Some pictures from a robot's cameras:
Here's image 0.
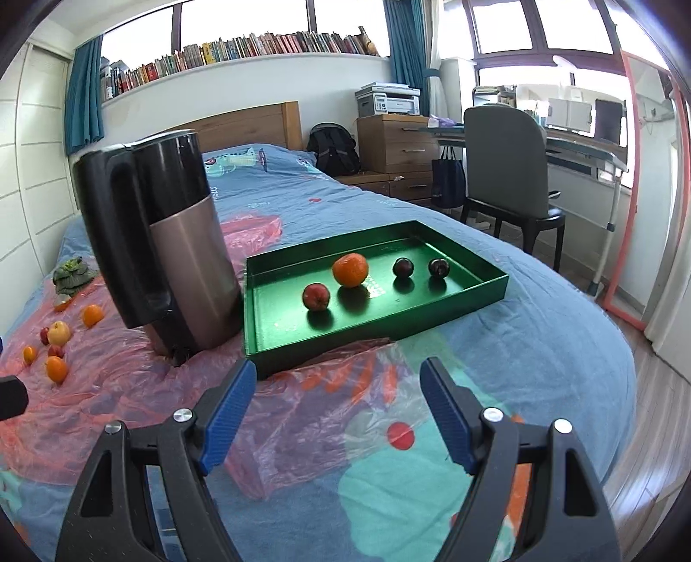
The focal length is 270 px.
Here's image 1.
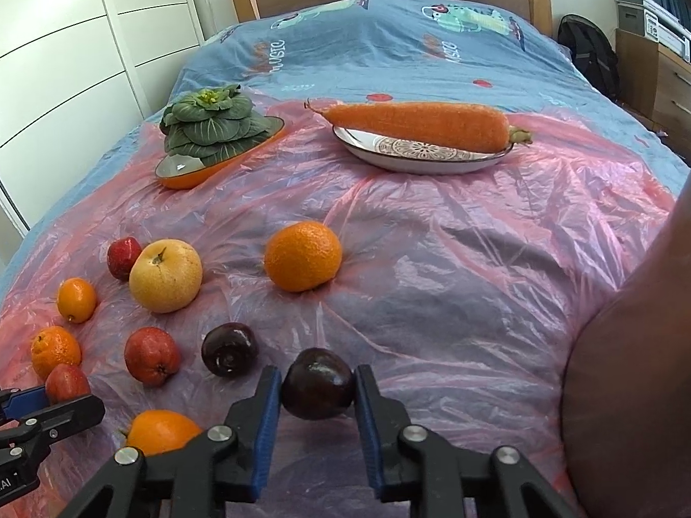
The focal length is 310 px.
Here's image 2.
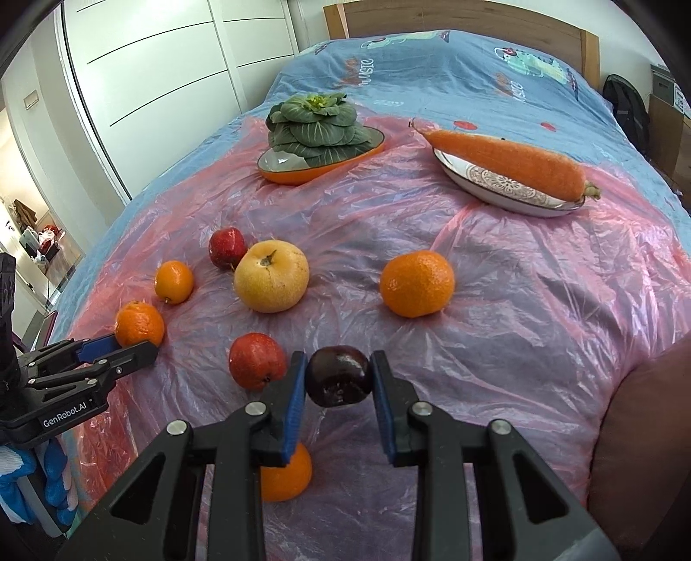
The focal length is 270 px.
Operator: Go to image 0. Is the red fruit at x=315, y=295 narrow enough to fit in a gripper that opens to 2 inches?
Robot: yes
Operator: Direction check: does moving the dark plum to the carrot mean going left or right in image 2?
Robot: right
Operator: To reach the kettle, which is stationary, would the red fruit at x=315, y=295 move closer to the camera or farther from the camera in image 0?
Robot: closer
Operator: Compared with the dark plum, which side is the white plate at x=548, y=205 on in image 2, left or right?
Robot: right
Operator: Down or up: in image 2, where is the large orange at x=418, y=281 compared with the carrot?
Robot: down
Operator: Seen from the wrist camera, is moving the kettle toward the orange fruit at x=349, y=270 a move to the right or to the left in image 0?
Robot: right
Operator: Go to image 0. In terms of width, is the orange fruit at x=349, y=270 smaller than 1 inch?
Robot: no
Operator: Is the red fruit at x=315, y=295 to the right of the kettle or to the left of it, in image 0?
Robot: right
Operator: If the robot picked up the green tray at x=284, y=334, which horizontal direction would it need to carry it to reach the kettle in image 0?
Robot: left
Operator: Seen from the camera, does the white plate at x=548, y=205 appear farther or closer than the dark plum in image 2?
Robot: farther
